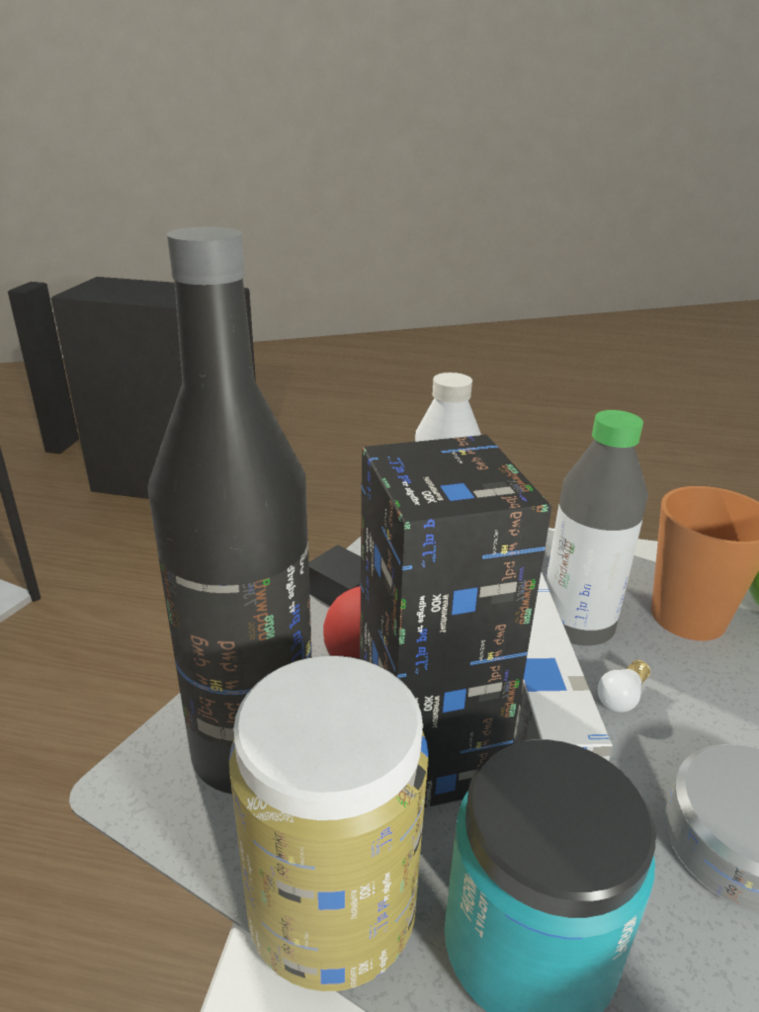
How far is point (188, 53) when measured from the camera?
2.499 meters

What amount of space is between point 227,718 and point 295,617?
6.8 centimetres

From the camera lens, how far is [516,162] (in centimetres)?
305.5

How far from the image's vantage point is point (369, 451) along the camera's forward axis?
37.1 cm

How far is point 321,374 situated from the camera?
2.761 meters

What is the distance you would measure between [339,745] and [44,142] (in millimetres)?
2806

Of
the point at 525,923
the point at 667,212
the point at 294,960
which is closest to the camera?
the point at 525,923

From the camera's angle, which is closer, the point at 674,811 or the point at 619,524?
the point at 674,811

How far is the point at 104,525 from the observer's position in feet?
5.996

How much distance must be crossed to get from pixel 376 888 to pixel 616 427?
1.003 ft

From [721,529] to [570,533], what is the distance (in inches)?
5.59

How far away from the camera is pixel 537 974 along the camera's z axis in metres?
0.293

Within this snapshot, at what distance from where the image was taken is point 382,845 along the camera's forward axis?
28.5 cm

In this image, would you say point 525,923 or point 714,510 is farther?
point 714,510

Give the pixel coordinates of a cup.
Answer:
(703, 563)

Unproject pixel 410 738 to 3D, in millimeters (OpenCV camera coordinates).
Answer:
(12, 92, 289)

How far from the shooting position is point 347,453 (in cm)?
219.9

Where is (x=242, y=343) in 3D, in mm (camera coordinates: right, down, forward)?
(-59, -70, 317)
